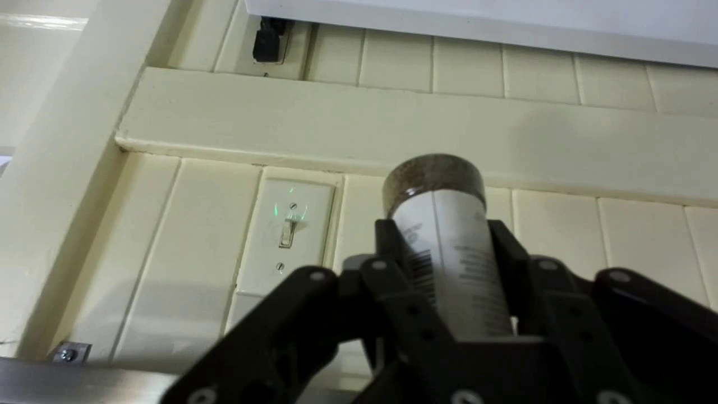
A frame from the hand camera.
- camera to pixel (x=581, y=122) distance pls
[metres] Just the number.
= 0.43
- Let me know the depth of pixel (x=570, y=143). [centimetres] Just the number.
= 42
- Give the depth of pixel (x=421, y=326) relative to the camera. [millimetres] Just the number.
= 91
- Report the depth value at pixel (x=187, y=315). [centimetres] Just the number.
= 35
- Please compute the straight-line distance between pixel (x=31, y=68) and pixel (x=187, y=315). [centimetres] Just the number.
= 55
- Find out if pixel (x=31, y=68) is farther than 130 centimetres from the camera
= nope
